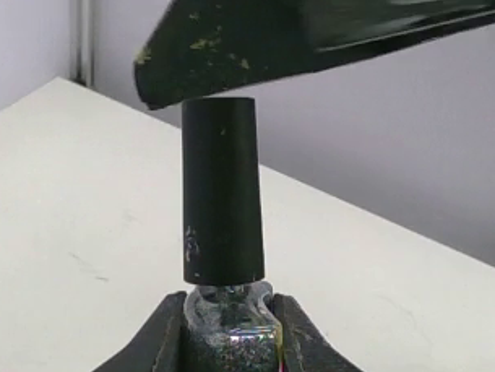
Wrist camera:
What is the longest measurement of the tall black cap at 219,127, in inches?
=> 1.4 in.
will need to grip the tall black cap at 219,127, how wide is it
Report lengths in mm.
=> 15 mm.
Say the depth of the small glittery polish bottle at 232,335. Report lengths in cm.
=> 12.1 cm.
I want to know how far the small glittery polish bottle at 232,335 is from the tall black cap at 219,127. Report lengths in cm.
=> 4.0 cm.
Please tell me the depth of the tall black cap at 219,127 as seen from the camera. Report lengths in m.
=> 0.124 m.
